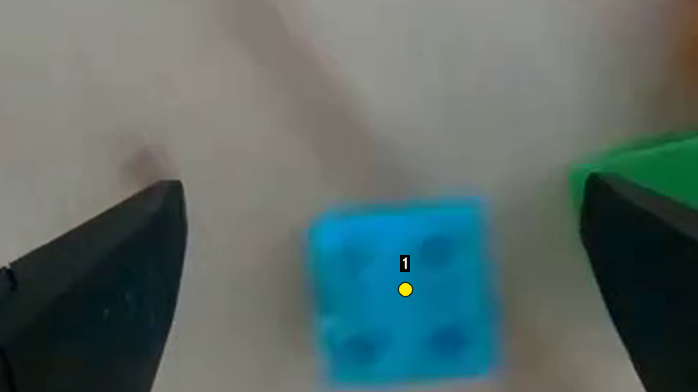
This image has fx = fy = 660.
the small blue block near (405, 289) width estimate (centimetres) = 3
